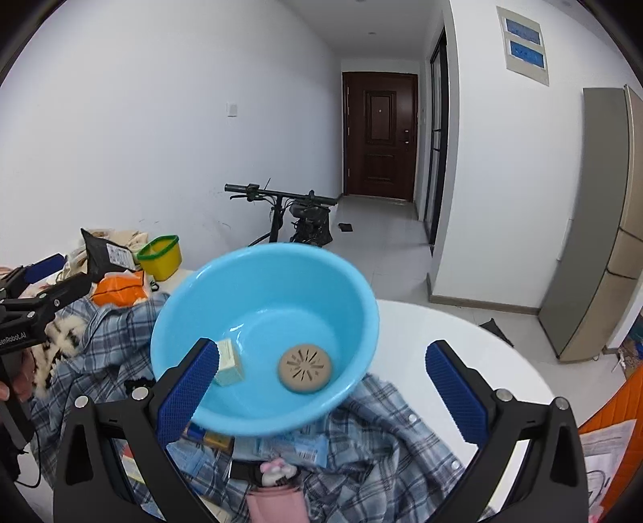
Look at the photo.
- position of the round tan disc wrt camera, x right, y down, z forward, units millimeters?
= (-21, 144, 343)
